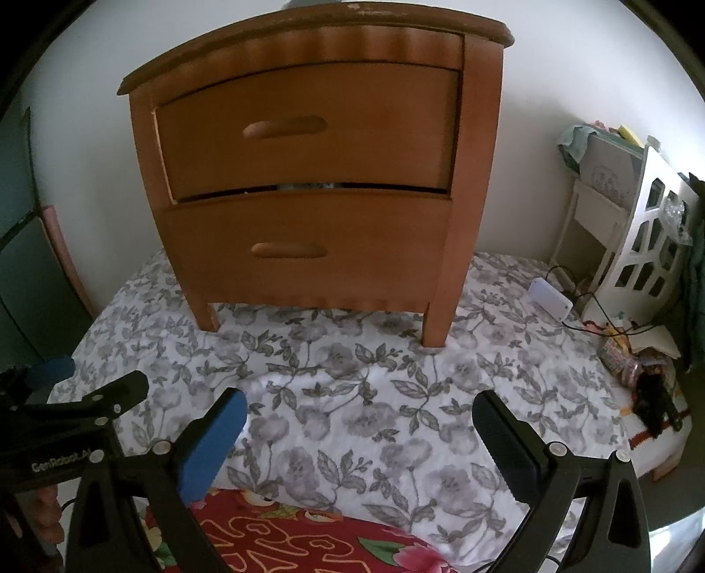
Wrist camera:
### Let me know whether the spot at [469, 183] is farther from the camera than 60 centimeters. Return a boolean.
false

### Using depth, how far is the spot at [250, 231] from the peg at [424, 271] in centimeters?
I can't answer that: there isn't a peg in the photo.

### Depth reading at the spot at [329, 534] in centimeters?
approximately 18.1 centimeters

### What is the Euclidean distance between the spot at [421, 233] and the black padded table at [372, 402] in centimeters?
I can't find the black padded table in this picture.

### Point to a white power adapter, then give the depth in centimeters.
[550, 302], 50.6 centimeters

